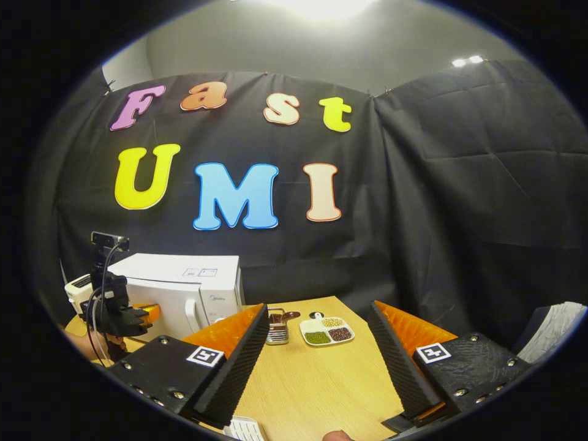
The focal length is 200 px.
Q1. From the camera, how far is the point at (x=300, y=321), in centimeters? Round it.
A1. About 59 centimeters

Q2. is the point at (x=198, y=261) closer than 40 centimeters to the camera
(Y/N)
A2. N

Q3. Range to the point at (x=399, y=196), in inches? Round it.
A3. About 31 inches

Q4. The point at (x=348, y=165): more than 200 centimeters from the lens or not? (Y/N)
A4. N

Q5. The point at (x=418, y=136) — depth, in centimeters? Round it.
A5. About 68 centimeters

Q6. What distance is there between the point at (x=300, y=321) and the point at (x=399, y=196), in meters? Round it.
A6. About 0.71 meters

